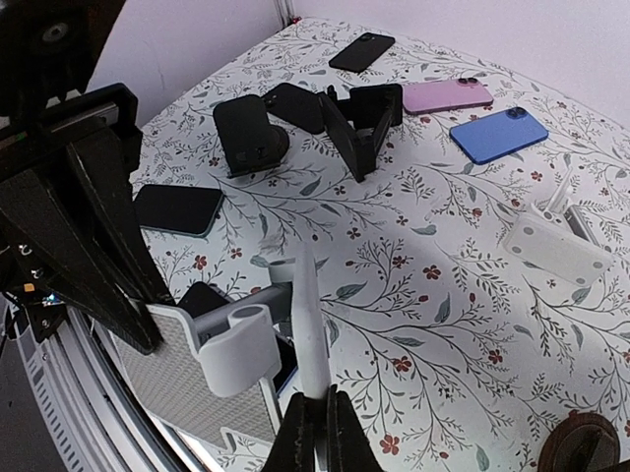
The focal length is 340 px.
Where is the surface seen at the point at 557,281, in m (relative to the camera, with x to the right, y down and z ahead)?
(0.251, 0.050, 0.284)

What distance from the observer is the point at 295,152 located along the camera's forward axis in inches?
17.31

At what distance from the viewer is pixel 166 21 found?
53.8 cm

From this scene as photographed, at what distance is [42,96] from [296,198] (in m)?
0.334

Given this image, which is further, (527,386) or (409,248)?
(409,248)

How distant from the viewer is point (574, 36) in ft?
1.140

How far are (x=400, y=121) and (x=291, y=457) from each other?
43.7cm

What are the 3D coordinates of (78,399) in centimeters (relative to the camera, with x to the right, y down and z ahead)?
(-28.4, 19.8, 29.7)

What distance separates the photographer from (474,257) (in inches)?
12.54

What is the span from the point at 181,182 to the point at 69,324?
260 mm

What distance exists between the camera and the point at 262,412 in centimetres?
9.0

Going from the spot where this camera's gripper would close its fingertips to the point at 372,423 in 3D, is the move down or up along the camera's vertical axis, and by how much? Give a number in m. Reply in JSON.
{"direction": "down", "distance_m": 0.110}

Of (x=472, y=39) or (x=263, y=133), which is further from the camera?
(x=472, y=39)

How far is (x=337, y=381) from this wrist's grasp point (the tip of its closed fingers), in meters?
0.203

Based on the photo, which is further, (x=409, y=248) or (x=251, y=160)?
(x=251, y=160)

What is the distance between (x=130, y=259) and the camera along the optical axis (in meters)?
0.105

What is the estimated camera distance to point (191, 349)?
0.098 meters

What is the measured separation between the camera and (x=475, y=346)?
10.69 inches

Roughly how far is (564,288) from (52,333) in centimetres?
63.1

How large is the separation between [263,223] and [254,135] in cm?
11.5

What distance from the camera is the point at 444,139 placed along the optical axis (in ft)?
1.346

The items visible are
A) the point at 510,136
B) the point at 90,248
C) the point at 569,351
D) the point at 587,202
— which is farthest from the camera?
the point at 510,136

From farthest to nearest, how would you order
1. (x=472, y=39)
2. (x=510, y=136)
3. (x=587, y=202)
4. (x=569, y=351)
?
(x=472, y=39)
(x=510, y=136)
(x=587, y=202)
(x=569, y=351)

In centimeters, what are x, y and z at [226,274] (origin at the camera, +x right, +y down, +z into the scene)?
(-9.7, 4.5, 35.8)

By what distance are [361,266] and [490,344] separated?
149 mm

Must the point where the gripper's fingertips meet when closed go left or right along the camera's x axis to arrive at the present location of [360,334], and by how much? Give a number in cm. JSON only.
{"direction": "right", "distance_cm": 4.0}

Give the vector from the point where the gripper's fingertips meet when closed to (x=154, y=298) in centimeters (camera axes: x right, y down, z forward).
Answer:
(-5.8, -3.0, 1.4)
